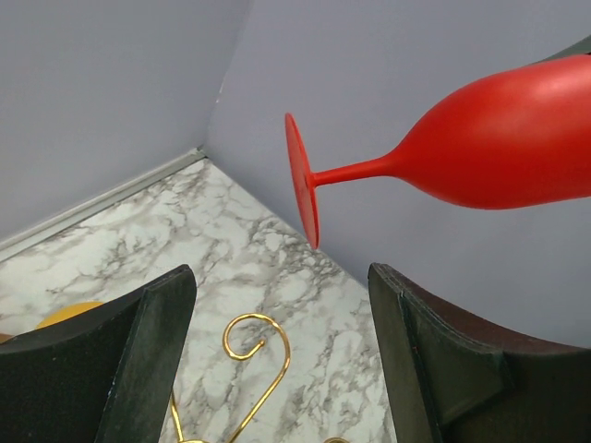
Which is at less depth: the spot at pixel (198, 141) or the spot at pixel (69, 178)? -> The spot at pixel (69, 178).
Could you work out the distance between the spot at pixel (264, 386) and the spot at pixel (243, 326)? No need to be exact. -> 111 mm.
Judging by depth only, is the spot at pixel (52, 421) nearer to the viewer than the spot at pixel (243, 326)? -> Yes.
